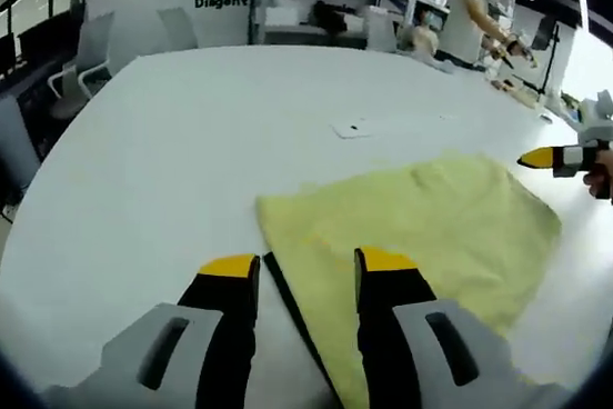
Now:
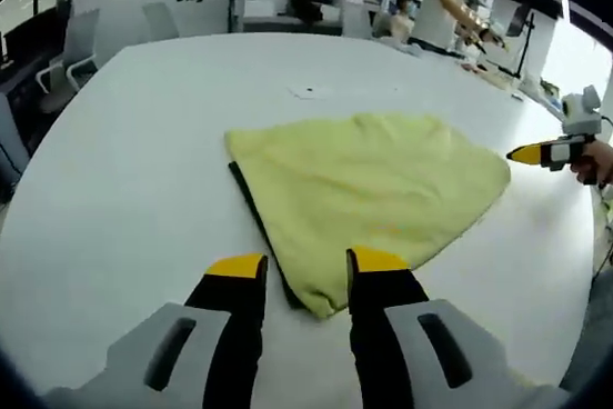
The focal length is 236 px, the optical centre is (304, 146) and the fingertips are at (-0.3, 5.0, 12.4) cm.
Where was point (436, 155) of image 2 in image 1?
[498, 215]
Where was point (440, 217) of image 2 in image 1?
[503, 300]
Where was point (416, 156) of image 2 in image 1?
[478, 219]
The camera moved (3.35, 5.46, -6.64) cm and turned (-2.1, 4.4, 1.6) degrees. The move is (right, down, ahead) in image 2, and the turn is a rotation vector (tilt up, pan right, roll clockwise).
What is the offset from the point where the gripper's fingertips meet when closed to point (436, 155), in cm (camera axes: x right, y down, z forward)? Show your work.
In image 1: (498, 215)
Lens distortion: too large to triangulate
Estimated depth ≈ 28.4 cm
Right of the camera ≈ 17.9 cm
Down from the camera ≈ 1.2 cm
Offset = (right, down, depth) - fingertips = (17.9, 1.2, 28.4) - (-0.3, 5.0, 12.4) = (18.2, -3.8, 16.0) cm
Between the fingers? no
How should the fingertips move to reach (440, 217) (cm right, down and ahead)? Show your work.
In image 1: (503, 300)
Lens distortion: too large to triangulate
Estimated depth ≈ 19.5 cm
Right of the camera ≈ 13.2 cm
Down from the camera ≈ 6.9 cm
Offset = (right, down, depth) - fingertips = (13.2, 6.9, 19.5) - (-0.3, 5.0, 12.4) = (13.5, 1.9, 7.1) cm
Between the fingers? no
